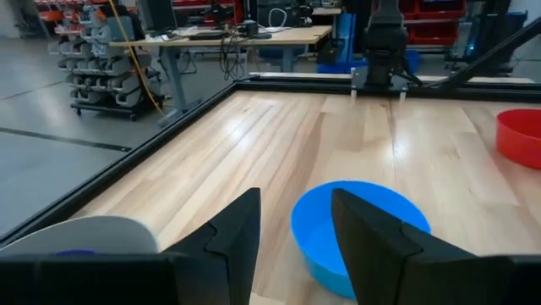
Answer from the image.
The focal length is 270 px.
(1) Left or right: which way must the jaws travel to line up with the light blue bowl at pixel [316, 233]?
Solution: right
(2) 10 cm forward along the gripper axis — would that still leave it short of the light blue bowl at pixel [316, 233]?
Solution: yes
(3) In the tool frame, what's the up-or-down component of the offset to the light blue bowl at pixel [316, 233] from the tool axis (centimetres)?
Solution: down by 12.4 cm
